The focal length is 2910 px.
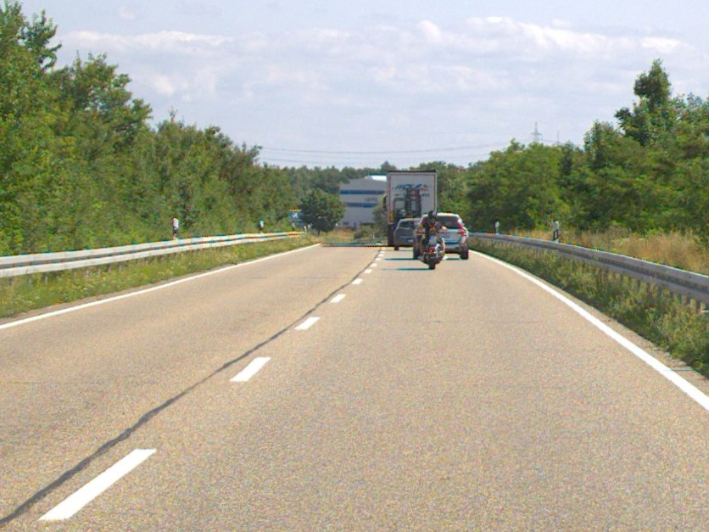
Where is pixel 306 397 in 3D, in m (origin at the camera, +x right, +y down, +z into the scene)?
(-0.38, 1.02, 22.90)

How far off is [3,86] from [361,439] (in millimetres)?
46925

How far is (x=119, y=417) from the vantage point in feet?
68.4

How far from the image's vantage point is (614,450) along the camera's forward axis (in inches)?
708

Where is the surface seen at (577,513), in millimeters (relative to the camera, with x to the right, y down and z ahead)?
(1093, 1210, 14248)

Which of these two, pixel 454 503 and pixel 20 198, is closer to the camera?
pixel 454 503

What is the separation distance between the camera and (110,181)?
78.8 m

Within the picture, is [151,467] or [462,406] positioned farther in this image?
[462,406]

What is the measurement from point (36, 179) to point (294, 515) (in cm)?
4887

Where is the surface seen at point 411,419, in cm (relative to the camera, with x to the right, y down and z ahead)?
(41, 108, 2068)

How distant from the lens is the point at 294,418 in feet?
67.9

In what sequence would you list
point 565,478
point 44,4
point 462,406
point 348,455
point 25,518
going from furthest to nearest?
point 44,4 → point 462,406 → point 348,455 → point 565,478 → point 25,518

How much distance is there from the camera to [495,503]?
14718 millimetres

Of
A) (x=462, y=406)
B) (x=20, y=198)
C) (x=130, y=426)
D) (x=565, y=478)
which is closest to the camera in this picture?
(x=565, y=478)

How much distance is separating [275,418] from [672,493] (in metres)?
5.92

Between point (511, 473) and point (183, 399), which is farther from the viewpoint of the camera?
point (183, 399)

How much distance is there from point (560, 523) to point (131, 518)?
6.84 feet

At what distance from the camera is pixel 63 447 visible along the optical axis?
60.3ft

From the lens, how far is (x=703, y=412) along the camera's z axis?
21141 mm

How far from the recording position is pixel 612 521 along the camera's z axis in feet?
46.0

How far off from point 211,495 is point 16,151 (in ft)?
161

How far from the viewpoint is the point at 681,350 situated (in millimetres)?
30042

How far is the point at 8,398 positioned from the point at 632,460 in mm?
7175
